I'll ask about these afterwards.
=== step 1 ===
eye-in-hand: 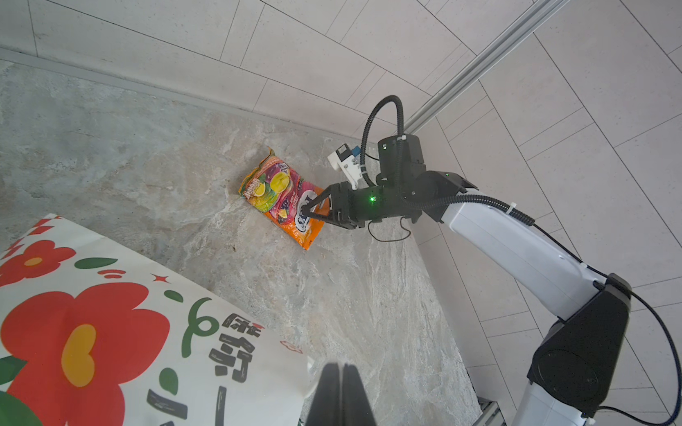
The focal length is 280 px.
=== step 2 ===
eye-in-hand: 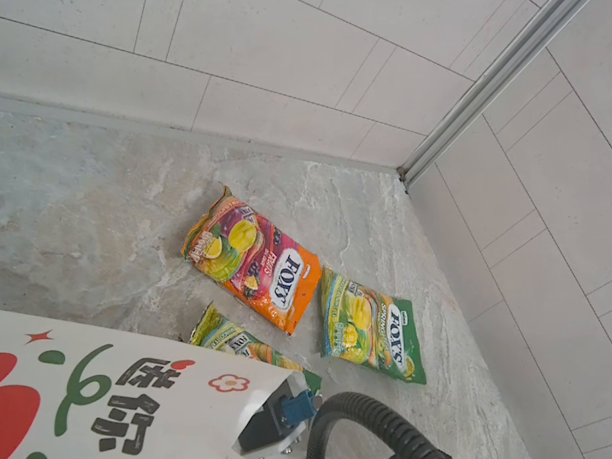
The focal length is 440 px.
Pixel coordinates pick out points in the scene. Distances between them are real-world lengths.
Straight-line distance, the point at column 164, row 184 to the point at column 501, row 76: 62 centimeters.
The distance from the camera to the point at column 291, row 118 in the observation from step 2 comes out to 75 centimeters.
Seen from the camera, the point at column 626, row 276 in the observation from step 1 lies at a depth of 55 centimeters.
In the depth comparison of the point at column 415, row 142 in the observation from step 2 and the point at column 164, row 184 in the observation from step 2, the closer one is the point at column 164, row 184 in the observation from step 2.
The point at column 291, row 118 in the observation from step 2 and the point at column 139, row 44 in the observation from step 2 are 25 centimeters apart.
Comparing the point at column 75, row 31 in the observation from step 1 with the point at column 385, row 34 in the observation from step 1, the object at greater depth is the point at column 385, row 34 in the observation from step 1.
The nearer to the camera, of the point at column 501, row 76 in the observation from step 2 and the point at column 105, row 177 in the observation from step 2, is the point at column 105, row 177 in the observation from step 2.
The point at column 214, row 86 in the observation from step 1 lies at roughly 53 centimeters from the camera.
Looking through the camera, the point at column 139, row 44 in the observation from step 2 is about 57 centimeters away.
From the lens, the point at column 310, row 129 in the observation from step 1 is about 69 centimeters away.
